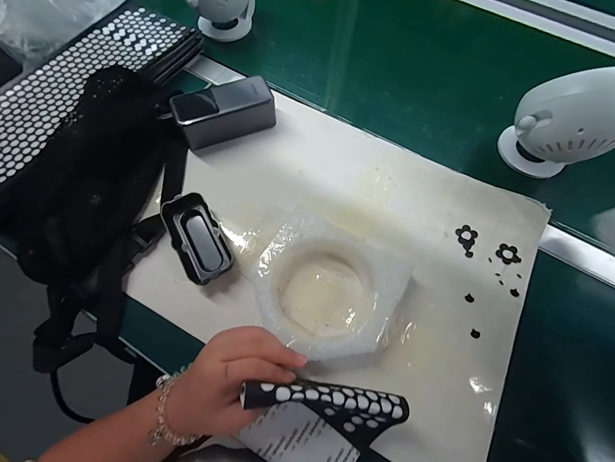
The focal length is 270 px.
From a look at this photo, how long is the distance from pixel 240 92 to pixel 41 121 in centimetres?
25.3

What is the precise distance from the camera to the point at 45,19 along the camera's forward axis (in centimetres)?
39.0

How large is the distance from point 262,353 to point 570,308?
42.3 centimetres

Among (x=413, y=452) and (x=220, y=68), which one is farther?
(x=220, y=68)

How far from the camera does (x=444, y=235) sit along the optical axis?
1.147ft

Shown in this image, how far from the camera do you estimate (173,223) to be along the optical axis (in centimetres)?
32.4

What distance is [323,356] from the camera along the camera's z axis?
26.0 cm

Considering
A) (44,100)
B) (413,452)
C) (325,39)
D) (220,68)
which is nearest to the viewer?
(413,452)

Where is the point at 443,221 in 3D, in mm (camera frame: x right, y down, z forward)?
(178, -12, 358)

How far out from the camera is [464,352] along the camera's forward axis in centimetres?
29.7

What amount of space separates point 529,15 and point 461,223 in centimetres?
93.1

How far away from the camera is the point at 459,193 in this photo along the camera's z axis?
371mm

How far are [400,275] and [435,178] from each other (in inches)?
6.63

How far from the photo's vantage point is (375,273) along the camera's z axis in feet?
0.955

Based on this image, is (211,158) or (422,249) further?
(211,158)

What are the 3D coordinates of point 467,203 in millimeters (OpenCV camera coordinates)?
(215, -37, 366)

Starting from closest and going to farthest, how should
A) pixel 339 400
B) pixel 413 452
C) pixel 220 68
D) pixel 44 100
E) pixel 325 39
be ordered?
pixel 339 400 < pixel 413 452 < pixel 44 100 < pixel 220 68 < pixel 325 39

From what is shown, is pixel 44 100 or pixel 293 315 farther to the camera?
pixel 44 100

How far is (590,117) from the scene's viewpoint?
0.296 metres

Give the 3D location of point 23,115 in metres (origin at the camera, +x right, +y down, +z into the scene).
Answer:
(-0.363, -0.148, 0.350)

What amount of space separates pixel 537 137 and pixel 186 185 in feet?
1.476

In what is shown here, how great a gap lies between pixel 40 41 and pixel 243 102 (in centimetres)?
31.4

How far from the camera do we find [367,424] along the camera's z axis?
0.240 metres
